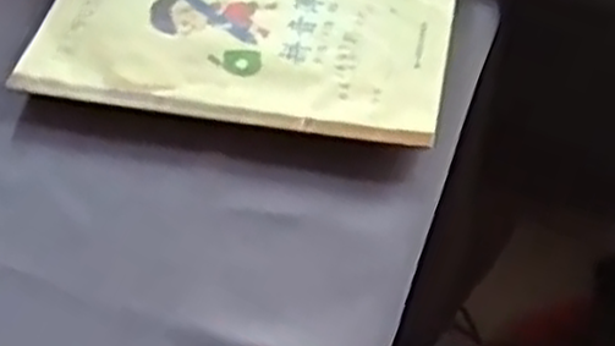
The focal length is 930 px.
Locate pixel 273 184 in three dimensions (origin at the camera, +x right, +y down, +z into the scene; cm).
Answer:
(-1.6, 0.5, 44.8)

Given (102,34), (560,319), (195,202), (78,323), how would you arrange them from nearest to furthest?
(78,323) → (195,202) → (102,34) → (560,319)

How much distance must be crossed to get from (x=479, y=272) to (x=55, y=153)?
17.22 inches

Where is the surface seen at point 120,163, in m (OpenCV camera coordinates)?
(-0.088, -0.005, 0.456)

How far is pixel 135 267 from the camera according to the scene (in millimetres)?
418

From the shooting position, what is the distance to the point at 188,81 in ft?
1.58

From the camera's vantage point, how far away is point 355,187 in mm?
448

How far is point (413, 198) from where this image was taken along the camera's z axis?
436 millimetres

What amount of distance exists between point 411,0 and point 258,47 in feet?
0.30

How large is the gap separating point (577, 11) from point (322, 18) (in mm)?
157

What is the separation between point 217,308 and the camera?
405 millimetres

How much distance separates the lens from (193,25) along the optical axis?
507 mm

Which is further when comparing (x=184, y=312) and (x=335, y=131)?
(x=335, y=131)

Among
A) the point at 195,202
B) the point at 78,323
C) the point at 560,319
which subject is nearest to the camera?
the point at 78,323

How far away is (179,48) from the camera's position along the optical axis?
49.8 cm

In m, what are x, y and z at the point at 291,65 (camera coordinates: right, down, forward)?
(-0.008, -0.056, 0.489)

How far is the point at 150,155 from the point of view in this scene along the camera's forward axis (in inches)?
18.00

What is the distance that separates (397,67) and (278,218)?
107 mm

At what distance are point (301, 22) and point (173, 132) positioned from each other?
0.10m

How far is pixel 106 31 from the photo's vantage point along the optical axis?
499mm

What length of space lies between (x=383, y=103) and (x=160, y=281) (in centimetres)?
14.0

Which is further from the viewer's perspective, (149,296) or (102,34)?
(102,34)

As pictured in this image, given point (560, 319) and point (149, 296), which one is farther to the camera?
point (560, 319)
